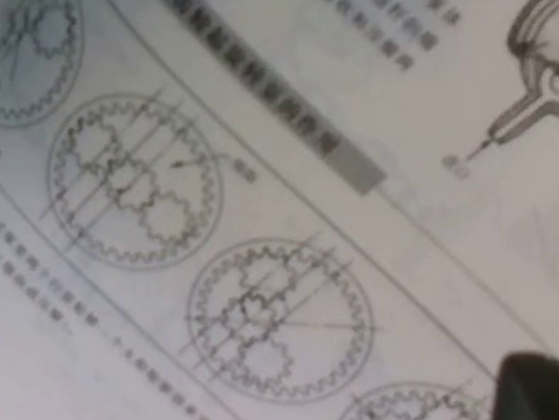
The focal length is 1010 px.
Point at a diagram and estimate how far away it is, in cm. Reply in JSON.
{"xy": [277, 309], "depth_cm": 19.7}
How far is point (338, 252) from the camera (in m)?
0.190
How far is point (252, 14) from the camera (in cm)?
18.2
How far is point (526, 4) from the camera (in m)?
0.169
